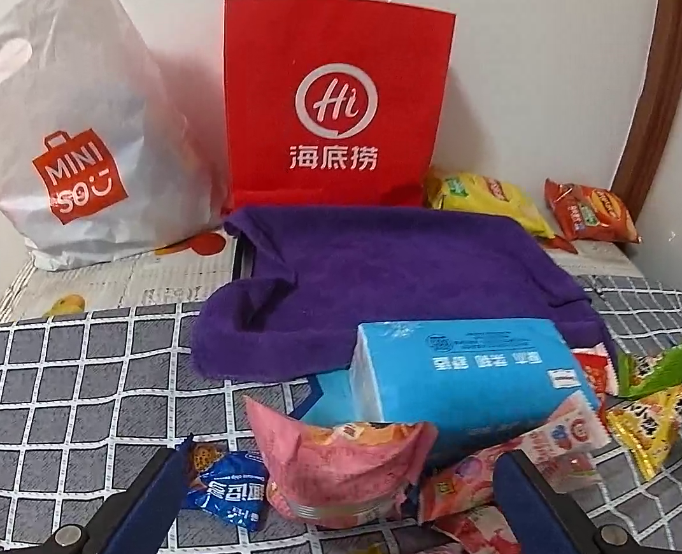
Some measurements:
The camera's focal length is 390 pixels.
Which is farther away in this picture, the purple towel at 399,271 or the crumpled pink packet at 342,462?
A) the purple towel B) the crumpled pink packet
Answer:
A
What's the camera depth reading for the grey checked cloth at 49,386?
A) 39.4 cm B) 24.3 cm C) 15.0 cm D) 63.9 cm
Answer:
B
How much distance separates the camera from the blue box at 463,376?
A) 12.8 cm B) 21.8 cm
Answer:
B
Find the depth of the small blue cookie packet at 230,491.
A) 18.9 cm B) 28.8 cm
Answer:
A
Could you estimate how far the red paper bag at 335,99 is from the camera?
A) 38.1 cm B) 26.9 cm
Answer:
A
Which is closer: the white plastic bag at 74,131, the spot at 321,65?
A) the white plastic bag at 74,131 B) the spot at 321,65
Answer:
A
